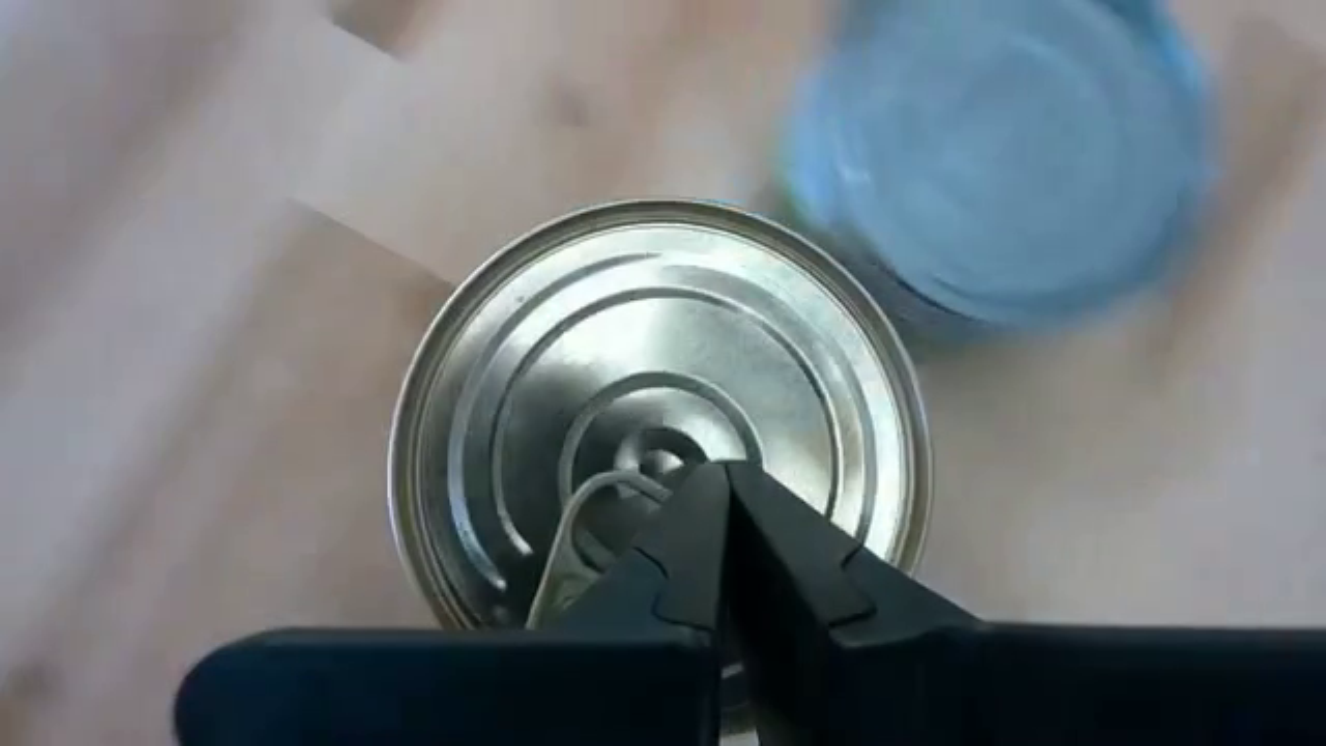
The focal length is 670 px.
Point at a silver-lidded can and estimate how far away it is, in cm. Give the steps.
Position in the image: (659, 340)
Opposite edges: (391, 440), (907, 365)
Apparent size = √((907 − 391)² + (440 − 365)²) = 521 px
Actual size ≈ 10.3 cm
Distance = focal length × actual size ÷ apparent size = 670 × 10.3 ÷ 521 = 13.2 cm
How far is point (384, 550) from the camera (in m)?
0.130
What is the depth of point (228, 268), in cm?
13.2
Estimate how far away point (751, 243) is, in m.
0.136
